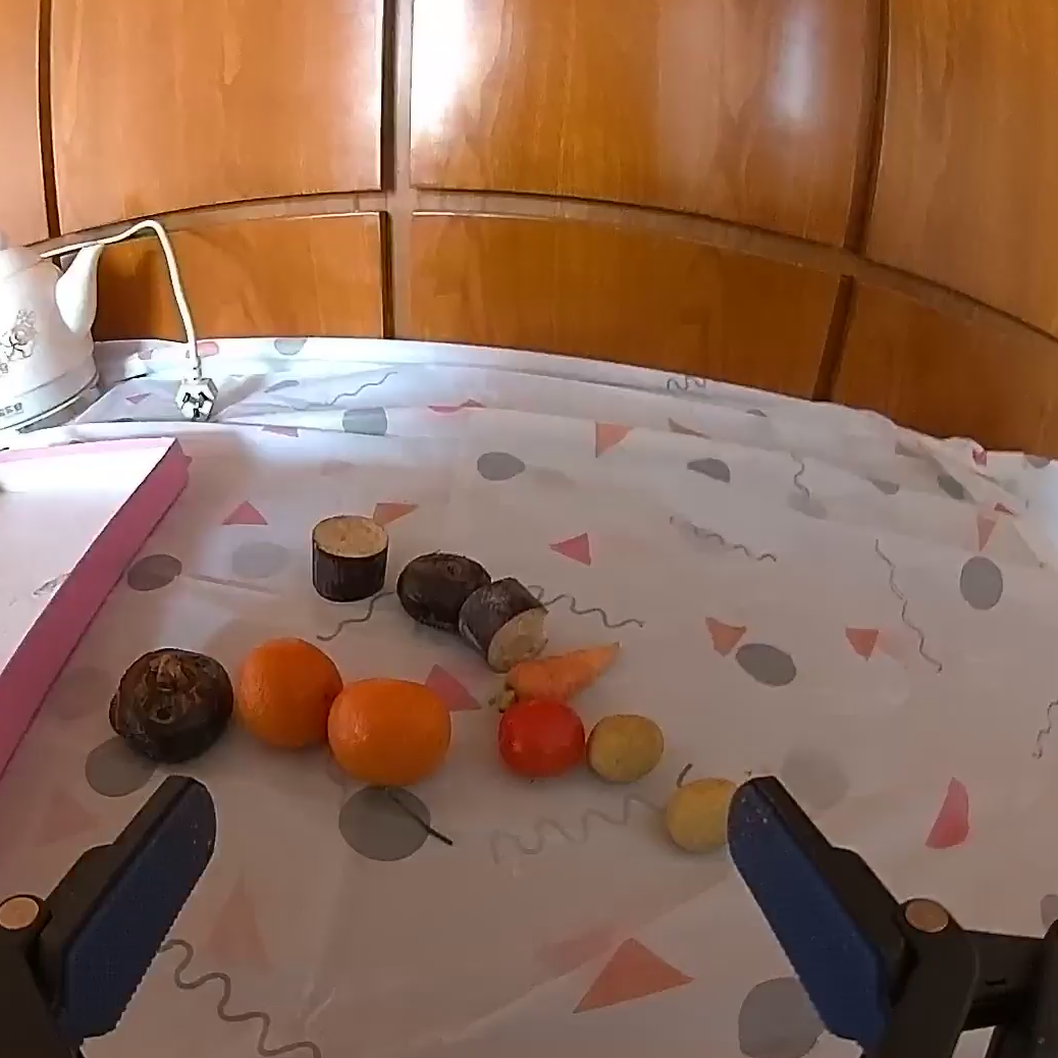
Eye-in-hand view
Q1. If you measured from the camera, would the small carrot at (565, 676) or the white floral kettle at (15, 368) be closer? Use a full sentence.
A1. Comparing the small carrot at (565, 676) and the white floral kettle at (15, 368), the smaller distance from the camera belongs to the small carrot.

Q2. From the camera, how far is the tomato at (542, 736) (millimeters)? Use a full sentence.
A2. The tomato at (542, 736) lies at roughly 209 mm from the camera.

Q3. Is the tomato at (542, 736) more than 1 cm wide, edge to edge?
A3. yes

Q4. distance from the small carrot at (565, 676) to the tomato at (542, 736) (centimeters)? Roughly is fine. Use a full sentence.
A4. The distance of the small carrot at (565, 676) from the tomato at (542, 736) is about 4 cm.

